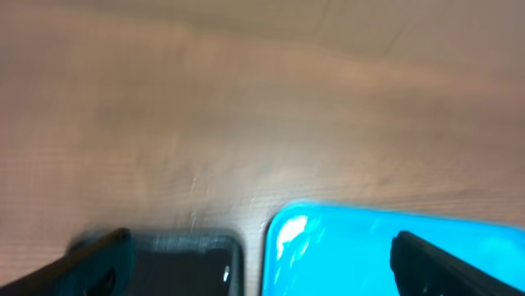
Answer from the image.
### Tell me the sideways offset of the blue plate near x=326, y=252 relative to the end effector.
A) left by 86 millimeters
B) right by 86 millimeters
B

### In the hand cam, gripper up or down to aim squarely at the blue plate?
A) up
B) down
B

### Is the gripper going to be short of the blue plate even after moving 100 millimeters in the direction it points?
A) No
B) Yes
B

